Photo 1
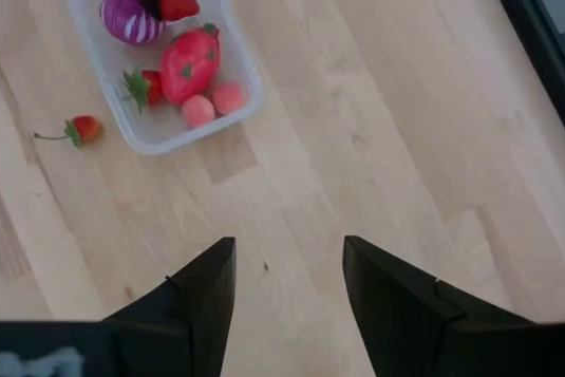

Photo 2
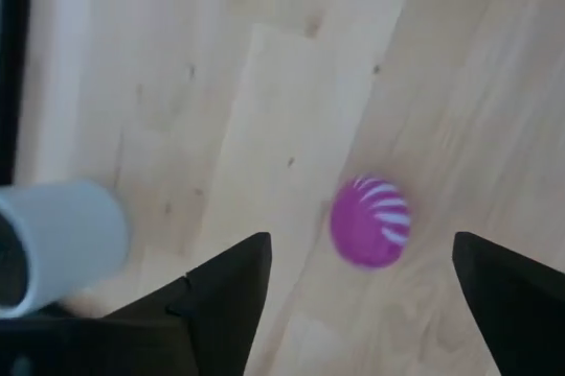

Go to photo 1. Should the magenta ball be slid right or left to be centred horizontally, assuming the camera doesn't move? right
